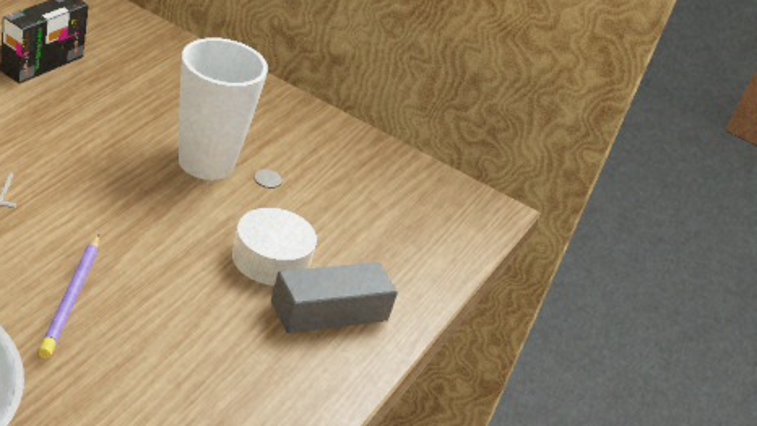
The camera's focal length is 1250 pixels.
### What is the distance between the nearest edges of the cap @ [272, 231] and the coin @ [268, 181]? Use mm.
Approx. 58 millimetres

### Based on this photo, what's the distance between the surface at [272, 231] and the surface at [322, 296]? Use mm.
Approx. 77 millimetres

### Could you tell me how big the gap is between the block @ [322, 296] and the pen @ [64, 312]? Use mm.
Approx. 127 millimetres

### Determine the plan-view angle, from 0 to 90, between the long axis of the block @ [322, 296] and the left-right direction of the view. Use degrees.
Approx. 24 deg

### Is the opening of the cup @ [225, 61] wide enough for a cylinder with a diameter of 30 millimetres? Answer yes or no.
Yes

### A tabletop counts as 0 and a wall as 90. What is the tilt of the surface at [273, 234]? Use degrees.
Approx. 0 deg

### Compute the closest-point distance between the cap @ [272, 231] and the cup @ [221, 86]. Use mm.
Approx. 65 millimetres

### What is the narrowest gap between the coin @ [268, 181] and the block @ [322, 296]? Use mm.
Approx. 126 millimetres

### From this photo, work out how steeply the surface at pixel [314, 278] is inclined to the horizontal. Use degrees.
Approx. 0 deg

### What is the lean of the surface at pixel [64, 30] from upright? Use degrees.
Approx. 0 deg

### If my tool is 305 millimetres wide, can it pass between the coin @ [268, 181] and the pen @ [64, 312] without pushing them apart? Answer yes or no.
No

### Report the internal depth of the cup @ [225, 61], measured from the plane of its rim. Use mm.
Approx. 93 millimetres

